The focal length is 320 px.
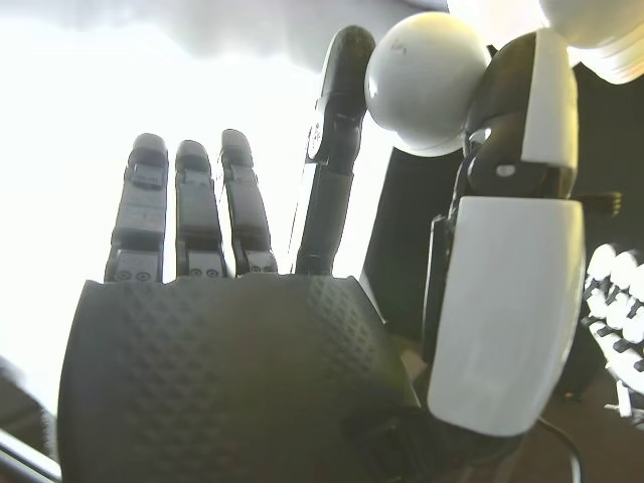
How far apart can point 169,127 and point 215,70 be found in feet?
0.26

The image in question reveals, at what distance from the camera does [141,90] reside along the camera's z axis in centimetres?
29.9

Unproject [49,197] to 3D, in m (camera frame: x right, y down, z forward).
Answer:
(-0.256, -0.058, 0.287)

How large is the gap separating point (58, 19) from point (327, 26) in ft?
0.91

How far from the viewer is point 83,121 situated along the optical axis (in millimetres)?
282

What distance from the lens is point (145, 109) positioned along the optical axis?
30.8 centimetres

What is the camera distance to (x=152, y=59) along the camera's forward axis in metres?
0.30

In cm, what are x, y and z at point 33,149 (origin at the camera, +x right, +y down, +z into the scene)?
(-25.7, -9.7, 26.8)

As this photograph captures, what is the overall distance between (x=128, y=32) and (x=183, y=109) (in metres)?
0.08

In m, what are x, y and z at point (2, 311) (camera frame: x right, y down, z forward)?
(-0.314, 0.051, 0.293)

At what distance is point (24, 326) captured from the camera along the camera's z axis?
0.31m

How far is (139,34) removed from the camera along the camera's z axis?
0.927 ft

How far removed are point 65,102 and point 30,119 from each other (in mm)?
32

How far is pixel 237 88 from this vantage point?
1.149 ft

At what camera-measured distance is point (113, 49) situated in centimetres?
27.5

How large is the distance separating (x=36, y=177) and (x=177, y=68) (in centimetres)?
16.7

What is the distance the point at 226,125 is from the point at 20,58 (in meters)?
0.18

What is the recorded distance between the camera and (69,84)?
266 millimetres
